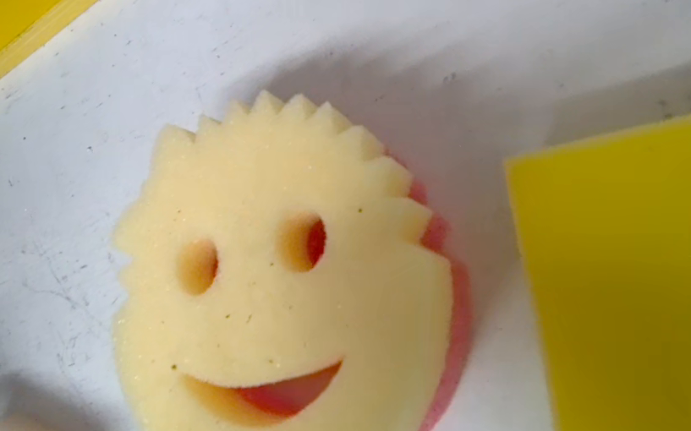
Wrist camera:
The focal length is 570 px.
1. What's the range from the camera to the round smiley sponge at column 280, row 314?
A) 0.15m
B) 0.29m
C) 1.18m
D) 0.59m
A)
2. Estimate depth: pixel column 395, row 348.
A) 0.13m
B) 0.40m
C) 0.69m
D) 0.23m
A)
3. Distance of the round smiley sponge at column 280, row 314 relative to pixel column 348, row 311? Round it.
0.02m
